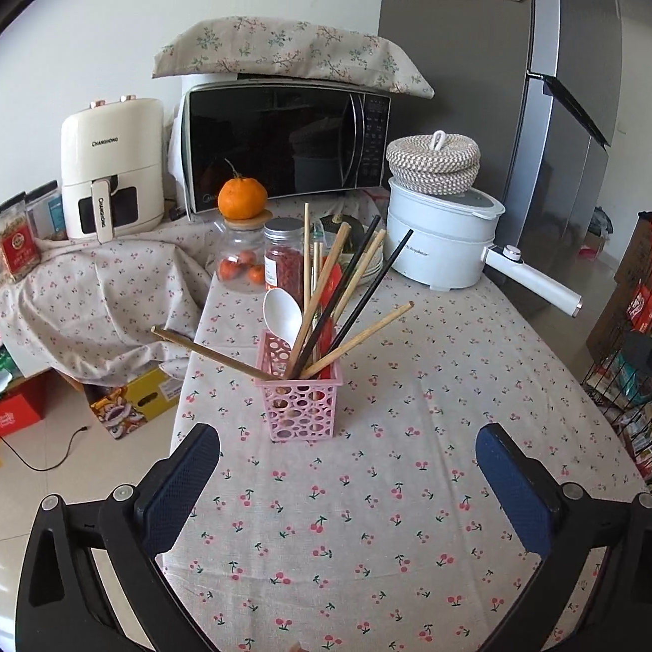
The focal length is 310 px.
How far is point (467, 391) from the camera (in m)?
0.40
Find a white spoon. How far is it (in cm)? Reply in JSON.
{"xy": [283, 314], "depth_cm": 29.2}
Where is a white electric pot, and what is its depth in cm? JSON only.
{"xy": [444, 241], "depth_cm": 50.6}
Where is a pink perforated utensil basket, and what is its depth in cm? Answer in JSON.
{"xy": [301, 400], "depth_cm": 28.2}
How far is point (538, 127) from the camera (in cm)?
45.8
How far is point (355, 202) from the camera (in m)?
0.75
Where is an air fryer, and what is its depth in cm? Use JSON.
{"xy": [114, 170], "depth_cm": 37.9}
